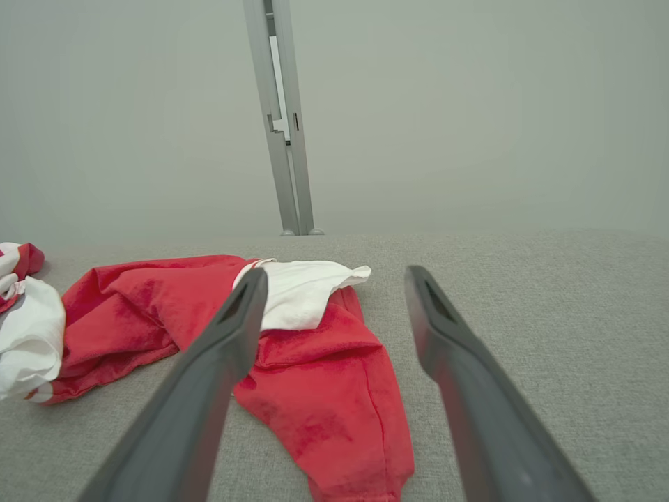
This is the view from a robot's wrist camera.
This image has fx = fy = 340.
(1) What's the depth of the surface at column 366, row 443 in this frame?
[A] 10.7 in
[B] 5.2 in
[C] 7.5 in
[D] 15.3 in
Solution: C
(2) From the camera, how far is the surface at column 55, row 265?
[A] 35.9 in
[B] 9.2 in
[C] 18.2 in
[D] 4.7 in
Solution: C
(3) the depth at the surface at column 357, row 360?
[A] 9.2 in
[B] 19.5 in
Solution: A
